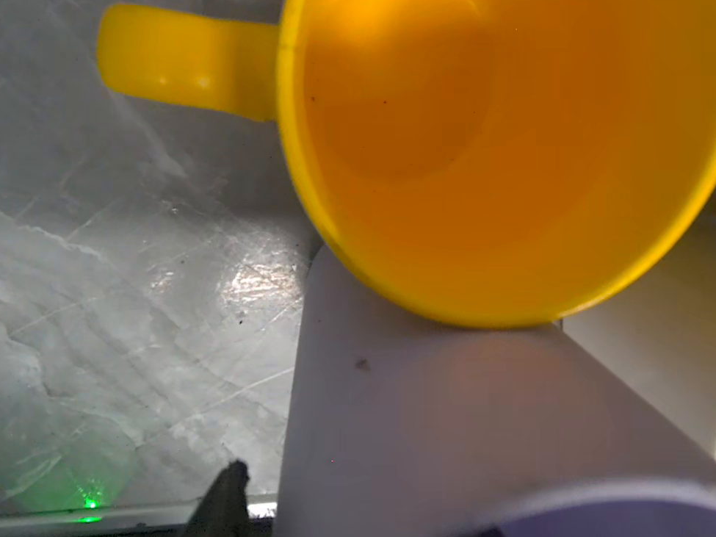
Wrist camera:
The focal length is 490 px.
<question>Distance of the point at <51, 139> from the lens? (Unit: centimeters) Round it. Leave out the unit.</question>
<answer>16</answer>
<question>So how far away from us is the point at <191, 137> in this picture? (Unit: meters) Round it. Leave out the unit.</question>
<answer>0.16</answer>
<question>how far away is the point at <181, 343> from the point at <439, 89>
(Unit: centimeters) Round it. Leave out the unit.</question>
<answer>13</answer>
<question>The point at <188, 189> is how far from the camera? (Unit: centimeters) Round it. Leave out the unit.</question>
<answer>17</answer>
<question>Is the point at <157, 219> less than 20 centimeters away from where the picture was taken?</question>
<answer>Yes.</answer>
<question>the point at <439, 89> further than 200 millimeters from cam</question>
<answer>No.</answer>
